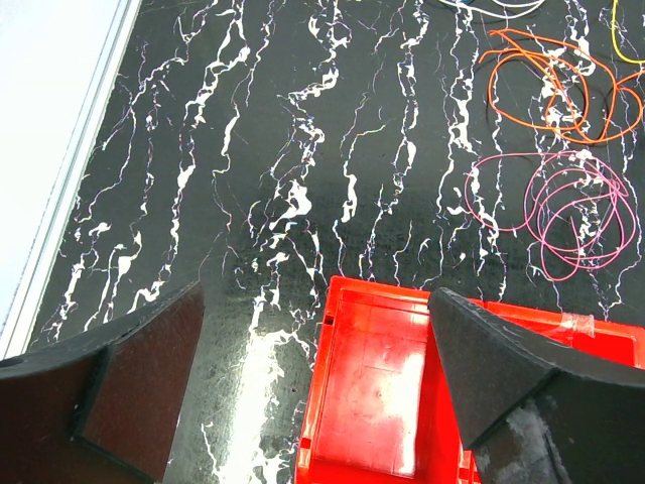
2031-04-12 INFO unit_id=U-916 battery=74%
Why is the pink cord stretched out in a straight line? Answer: The pink cord isn't straight; it lies in loose loops.
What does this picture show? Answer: A gripper is held above a black surface with white marble-like veins, with open red plastic storage at the bottom and some colourful cords near the top right.
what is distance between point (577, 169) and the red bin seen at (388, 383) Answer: Approximately 29.5 cm
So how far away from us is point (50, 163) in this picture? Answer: Approximately 42.2 cm
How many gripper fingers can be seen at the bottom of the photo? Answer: Two gripper fingers can be seen.
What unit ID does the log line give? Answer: The unit ID is U-916.
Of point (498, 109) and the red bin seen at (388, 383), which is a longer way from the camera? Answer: Point (498, 109)
